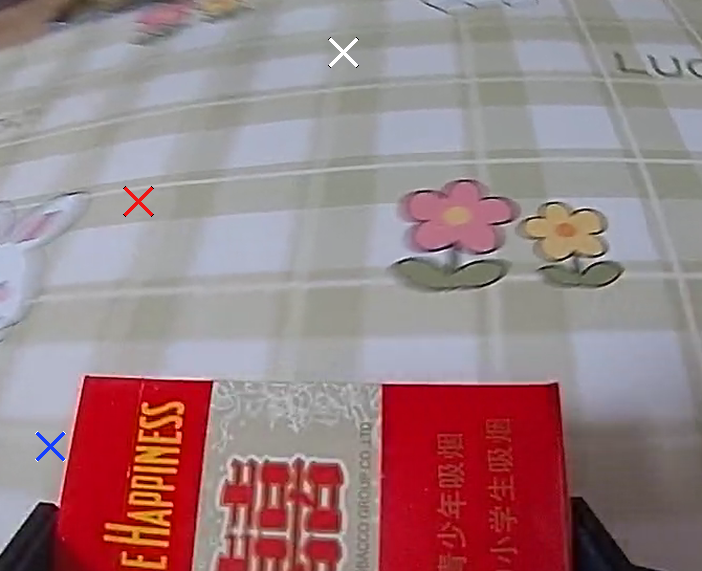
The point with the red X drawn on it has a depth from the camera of 27.2 cm.
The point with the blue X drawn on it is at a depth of 19.5 cm.
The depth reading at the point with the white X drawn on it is 32.7 cm.
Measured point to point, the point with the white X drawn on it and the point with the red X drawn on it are 13.5 cm apart.
